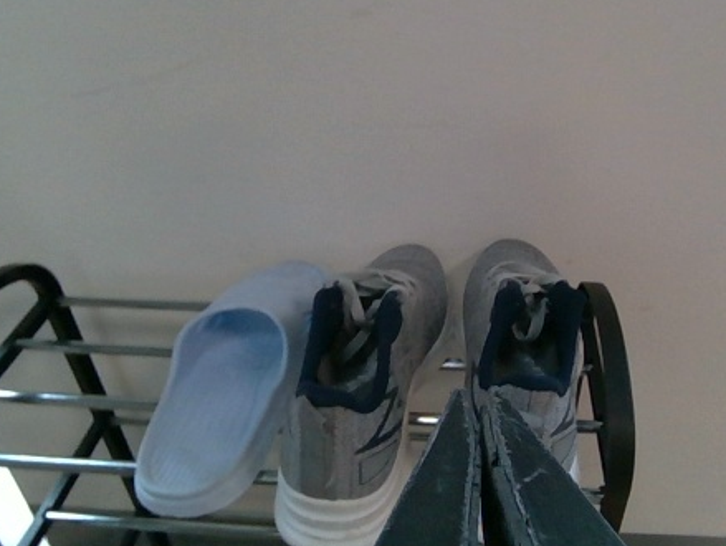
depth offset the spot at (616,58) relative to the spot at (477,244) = -0.108 metres
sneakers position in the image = (367,402)
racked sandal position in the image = (225,386)
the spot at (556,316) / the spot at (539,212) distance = 0.161 metres
